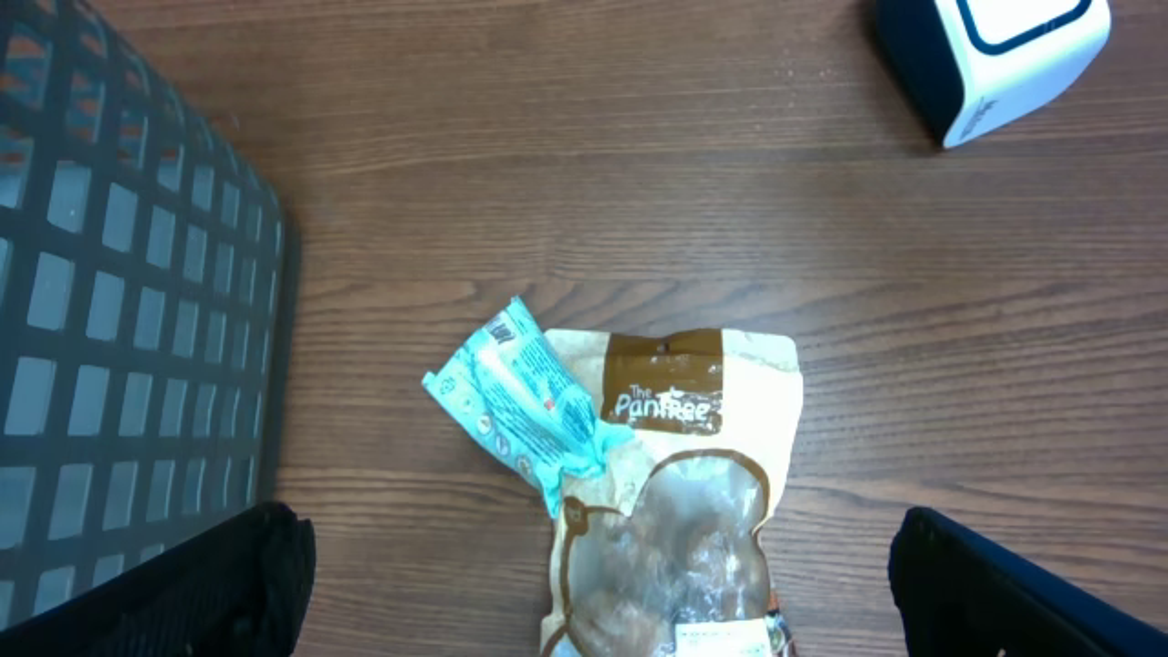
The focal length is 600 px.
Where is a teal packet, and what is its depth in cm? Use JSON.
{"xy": [504, 389], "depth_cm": 33.5}
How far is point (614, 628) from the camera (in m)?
0.309
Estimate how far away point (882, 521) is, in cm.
33.9
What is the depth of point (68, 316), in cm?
20.7
